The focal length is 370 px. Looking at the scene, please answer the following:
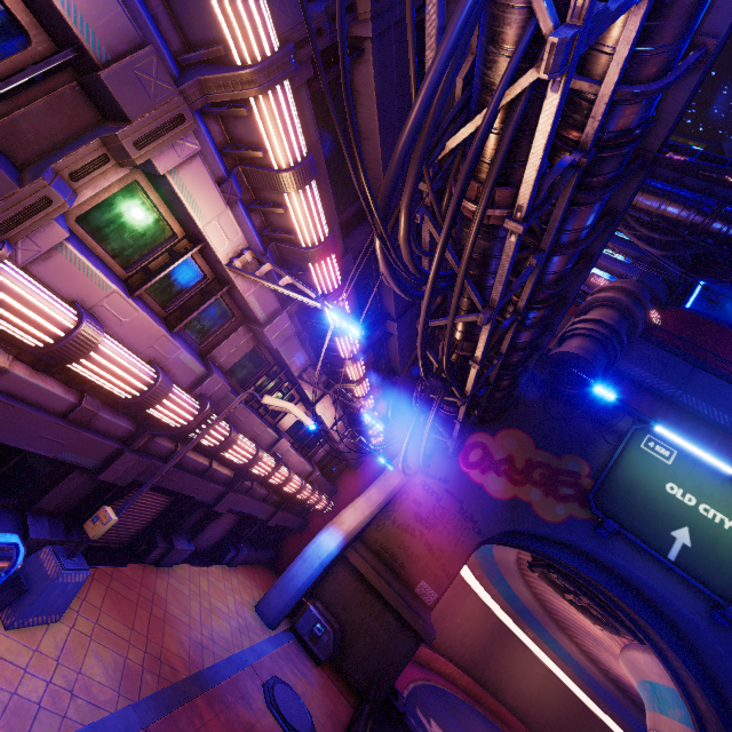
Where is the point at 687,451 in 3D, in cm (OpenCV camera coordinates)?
(1601, 424, 1820)

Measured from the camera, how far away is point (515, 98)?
511 cm

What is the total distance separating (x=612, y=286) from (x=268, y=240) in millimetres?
20589

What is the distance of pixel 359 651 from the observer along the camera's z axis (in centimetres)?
1625

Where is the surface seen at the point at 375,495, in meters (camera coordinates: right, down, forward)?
(0.47, 6.30, 17.75)

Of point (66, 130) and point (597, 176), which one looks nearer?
point (66, 130)

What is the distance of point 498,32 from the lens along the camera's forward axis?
467 centimetres

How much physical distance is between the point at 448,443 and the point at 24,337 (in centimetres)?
1523

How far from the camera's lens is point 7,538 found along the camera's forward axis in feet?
20.4

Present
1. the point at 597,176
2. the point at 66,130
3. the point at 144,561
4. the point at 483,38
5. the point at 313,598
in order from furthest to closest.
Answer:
1. the point at 313,598
2. the point at 144,561
3. the point at 597,176
4. the point at 483,38
5. the point at 66,130

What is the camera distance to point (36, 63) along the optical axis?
4266 millimetres

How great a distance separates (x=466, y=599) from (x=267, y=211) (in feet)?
128

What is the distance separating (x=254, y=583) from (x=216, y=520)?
4.59 metres

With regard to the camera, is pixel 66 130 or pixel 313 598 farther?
pixel 313 598

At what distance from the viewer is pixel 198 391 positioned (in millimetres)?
8516

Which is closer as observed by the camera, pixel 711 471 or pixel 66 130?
pixel 66 130

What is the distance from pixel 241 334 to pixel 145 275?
9.51 ft

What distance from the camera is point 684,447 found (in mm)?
18250

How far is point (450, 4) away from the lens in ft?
26.9

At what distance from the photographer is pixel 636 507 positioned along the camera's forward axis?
1741cm

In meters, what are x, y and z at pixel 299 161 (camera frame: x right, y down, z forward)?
(-1.20, -3.66, 6.56)

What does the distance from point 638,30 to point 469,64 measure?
7.72ft

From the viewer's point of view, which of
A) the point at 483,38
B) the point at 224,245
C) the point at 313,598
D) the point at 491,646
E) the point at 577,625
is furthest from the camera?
the point at 491,646
